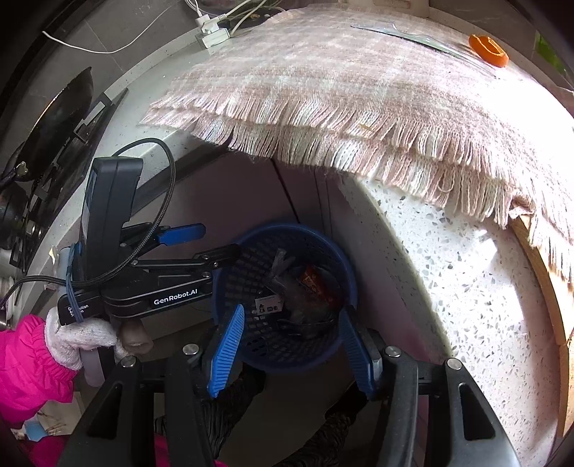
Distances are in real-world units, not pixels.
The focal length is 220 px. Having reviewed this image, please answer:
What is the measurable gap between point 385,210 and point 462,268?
0.05m

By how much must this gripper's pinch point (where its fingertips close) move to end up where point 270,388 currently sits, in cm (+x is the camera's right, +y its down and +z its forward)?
(-7.4, 51.0, 61.0)

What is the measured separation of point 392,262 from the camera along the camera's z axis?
4.28 inches

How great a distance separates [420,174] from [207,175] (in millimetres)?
229

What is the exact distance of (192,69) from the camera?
0.22m

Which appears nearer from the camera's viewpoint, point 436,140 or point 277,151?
point 436,140

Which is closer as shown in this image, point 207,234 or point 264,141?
point 264,141

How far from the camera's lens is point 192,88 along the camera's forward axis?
193mm

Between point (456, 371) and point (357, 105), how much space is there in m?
0.16

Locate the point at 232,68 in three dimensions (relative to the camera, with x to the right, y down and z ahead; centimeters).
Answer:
(-6.5, -20.5, 18.4)

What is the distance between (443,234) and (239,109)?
18.1 cm

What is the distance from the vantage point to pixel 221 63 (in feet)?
0.66

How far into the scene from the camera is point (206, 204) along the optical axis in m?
0.29

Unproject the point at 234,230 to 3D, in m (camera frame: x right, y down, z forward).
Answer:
(-0.091, -0.030, 0.355)

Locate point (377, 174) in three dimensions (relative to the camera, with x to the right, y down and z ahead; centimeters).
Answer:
(4.8, -4.0, 10.8)

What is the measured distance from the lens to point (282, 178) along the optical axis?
11.67 inches

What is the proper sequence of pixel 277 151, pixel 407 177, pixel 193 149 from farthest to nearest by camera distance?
pixel 193 149, pixel 277 151, pixel 407 177

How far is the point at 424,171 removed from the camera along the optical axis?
0.10 metres

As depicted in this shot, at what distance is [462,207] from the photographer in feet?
0.28

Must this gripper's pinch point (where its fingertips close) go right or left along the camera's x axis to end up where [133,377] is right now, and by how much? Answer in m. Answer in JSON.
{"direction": "left", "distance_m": 0.058}

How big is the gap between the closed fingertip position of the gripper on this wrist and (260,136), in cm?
12.9

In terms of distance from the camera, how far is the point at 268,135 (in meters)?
0.15

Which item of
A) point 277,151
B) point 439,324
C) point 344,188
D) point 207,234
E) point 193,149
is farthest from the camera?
point 207,234

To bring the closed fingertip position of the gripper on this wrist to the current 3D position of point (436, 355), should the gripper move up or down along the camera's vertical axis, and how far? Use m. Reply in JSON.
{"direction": "down", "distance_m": 0.018}

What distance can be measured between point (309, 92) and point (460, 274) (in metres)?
0.16

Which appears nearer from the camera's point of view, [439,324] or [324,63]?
[439,324]
